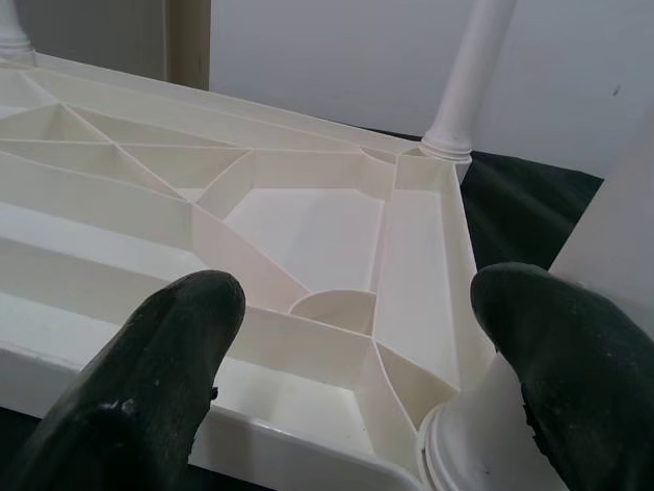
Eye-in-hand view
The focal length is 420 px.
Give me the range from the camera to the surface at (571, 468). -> 6.8 centimetres
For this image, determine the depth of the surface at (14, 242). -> 15.1 centimetres
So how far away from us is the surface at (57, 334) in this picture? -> 14.8 centimetres
